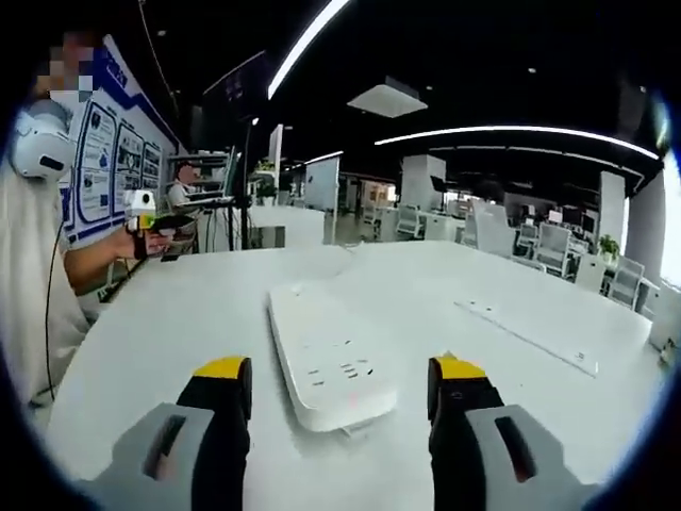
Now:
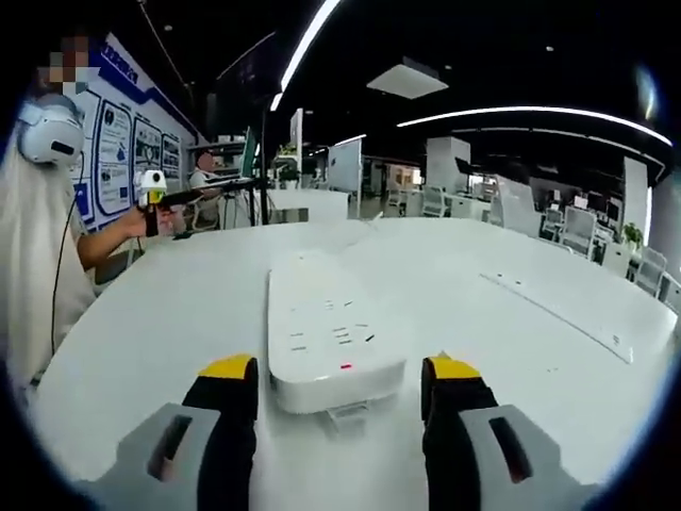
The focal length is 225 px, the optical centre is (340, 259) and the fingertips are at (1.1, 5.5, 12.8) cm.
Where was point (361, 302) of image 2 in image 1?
[358, 337]
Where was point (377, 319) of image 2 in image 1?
[373, 355]
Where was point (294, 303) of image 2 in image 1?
[304, 340]
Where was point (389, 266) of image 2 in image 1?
[374, 297]
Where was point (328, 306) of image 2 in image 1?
[334, 345]
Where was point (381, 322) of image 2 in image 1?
[377, 356]
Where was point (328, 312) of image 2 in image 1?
[334, 349]
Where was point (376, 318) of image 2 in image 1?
[372, 354]
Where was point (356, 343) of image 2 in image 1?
[361, 376]
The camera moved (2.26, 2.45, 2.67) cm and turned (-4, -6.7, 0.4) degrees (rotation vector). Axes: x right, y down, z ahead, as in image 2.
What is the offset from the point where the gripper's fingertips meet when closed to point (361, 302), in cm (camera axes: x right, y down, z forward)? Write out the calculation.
Same point in image 1: (358, 337)
Lens distortion: small
Without the rotation = (358, 337) rotated by (4, 6.7, -0.4) degrees = (385, 321)
Parallax in x = 385 - 361 = 24 px
Pixels from centre = 385 - 340 = 45 px
Depth = (focal length · move right - pixels from centre · move ahead) / parallax = (225 · 2.26 - 45 · 2.67) / 24 = (508.5 - 120.15) / 24 = 388.35 / 24 = 16.2 cm
Right of the camera = (x - centre x) · depth / focal length = (361 - 340) · 16.2 / 225 = 1.5 cm
Down from the camera = (y - centre y) · depth / focal length = (302 - 259) · 16.2 / 225 = 3.1 cm
Offset = (right, down, depth) - fingertips = (1.5, 3.1, 16.2) - (1.1, 5.5, 12.8) = (0.4, -2.4, 3.4) cm
Between the fingers? no
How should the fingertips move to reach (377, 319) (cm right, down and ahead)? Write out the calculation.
Same point in image 1: (373, 355)
Lens distortion: too large to triangulate
Estimated depth ≈ 13.8 cm
Right of the camera ≈ 2.3 cm
Down from the camera ≈ 3.9 cm
Offset = (right, down, depth) - fingertips = (2.3, 3.9, 13.8) - (1.1, 5.5, 12.8) = (1.2, -1.6, 1.0) cm
Between the fingers? maybe
